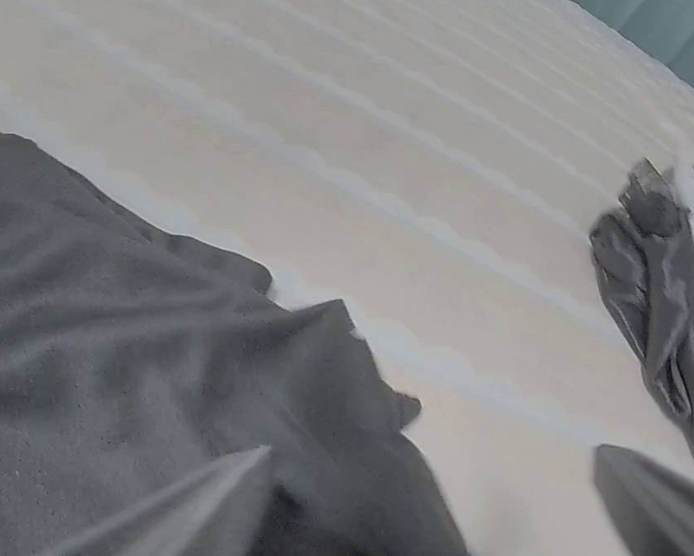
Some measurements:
Q1. distance from the point at (653,15) to the point at (660,400)?
(A) 838 mm
(B) 498 mm
(C) 1409 mm
A1. (C)

Q2. distance from the point at (673,211) to the point at (434,283)?
(A) 578 mm
(B) 181 mm
(C) 324 mm
A2. (B)

Q3. distance from the point at (62,445) to the point at (678,391)?
(A) 609 mm
(B) 300 mm
A3. (B)

Q4. Tell me: the point at (673,211) or the point at (653,15), which is nearer the camera?
(A) the point at (673,211)
(B) the point at (653,15)
A4. (A)

Q5. In this picture, how far from the camera is the point at (678,391)?
(A) 144 mm
(B) 100 mm
(C) 208 mm
A5. (C)

Q6. Which has the larger depth value, the point at (62,445) or the point at (67,46)?
(A) the point at (62,445)
(B) the point at (67,46)
A6. (B)

Q7. How much distance separates the camera from the point at (660,400)?
(A) 149 mm
(B) 306 mm
(C) 104 mm
(D) 213 mm
A7. (D)

Q8. Would you say the point at (434,283) lies more than 500 mm from where the camera is?
(A) No
(B) Yes
A8. (A)

